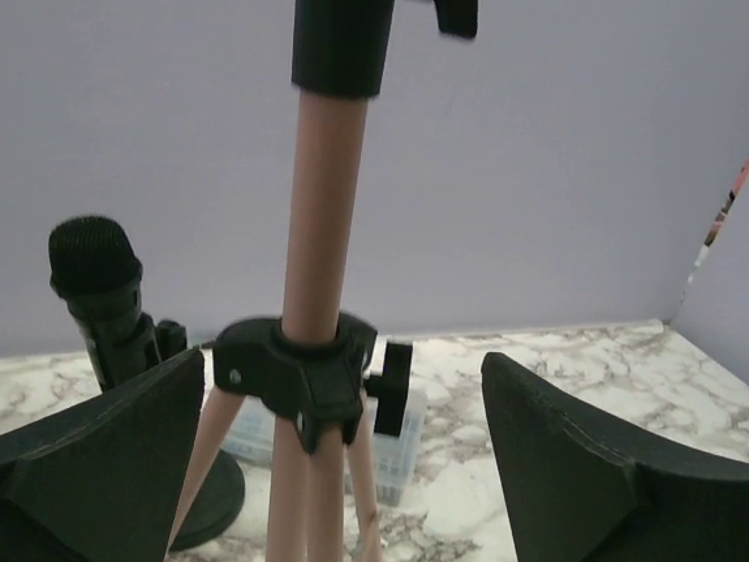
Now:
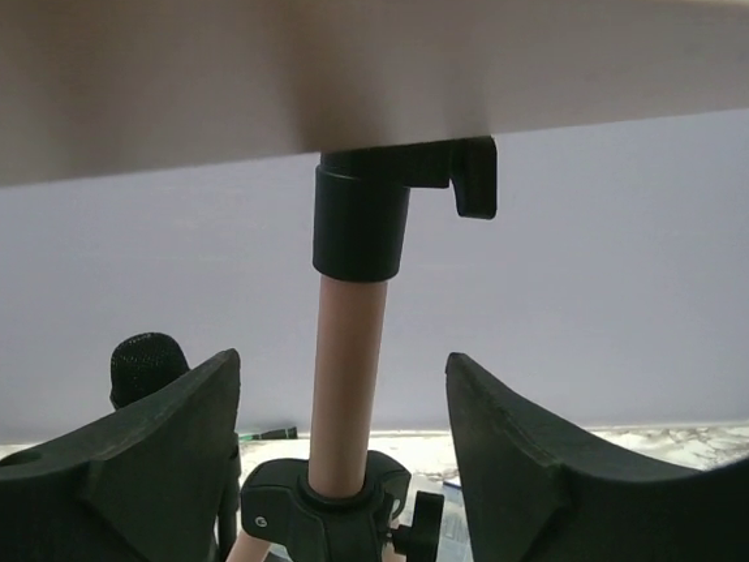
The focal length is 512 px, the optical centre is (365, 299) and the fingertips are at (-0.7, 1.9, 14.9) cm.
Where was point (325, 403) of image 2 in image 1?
[302, 245]
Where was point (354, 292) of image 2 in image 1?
[336, 112]
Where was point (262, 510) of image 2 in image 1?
[236, 364]
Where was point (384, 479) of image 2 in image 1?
[355, 331]
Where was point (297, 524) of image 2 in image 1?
[274, 374]
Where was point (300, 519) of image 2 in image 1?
[276, 369]
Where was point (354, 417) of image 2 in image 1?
[332, 262]
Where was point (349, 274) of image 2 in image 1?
[333, 87]
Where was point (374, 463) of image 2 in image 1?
[344, 319]
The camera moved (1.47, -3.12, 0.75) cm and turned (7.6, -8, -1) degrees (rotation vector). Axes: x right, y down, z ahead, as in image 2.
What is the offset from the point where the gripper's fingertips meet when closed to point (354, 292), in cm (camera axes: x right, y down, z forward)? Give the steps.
Match in image 1: (336, 112)
Lens distortion: small
With the camera's turn undone = (336, 112) rotated by (-7.6, 8, 1) degrees = (410, 186)
Disparity in y = 186 - 292 = -106 px
Pixels from centre = 186 - 299 = -113 px
Depth = (focal length * move down - pixels from centre * move ahead) / disparity = (512 * (-3.12) - (-113) * 0.75) / (-106) = (-1597.44 - (-84.75)) / (-106) = -1512.69 / (-106) = 14.3 cm
Right of the camera = (x - centre x) * depth / focal length = (354 - 365) * 14.3 / 512 = -0.3 cm
Down from the camera = (y - centre y) * depth / focal length = (292 - 299) * 14.3 / 512 = -0.2 cm
Offset = (right, down, depth) - fingertips = (-0.3, -0.2, 14.3) - (-0.7, 1.9, 14.9) = (0.4, -2.1, -0.6) cm
Between the fingers? no
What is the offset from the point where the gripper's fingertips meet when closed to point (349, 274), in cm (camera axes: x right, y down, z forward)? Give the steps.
Match in image 1: (333, 87)
Lens distortion: small
With the camera's turn undone = (333, 87) rotated by (-7.6, 8, 1) degrees = (408, 163)
Disparity in y = 163 - 274 = -111 px
Pixels from centre = 163 - 299 = -136 px
Depth = (focal length * move down - pixels from centre * move ahead) / disparity = (512 * (-3.12) - (-136) * 0.75) / (-111) = (-1597.44 - (-102)) / (-111) = -1495.44 / (-111) = 13.5 cm
Right of the camera = (x - centre x) * depth / focal length = (349 - 365) * 13.5 / 512 = -0.4 cm
Down from the camera = (y - centre y) * depth / focal length = (274 - 299) * 13.5 / 512 = -0.7 cm
Offset = (right, down, depth) - fingertips = (-0.4, -0.7, 13.5) - (-0.7, 1.9, 14.9) = (0.3, -2.6, -1.4) cm
Between the fingers? no
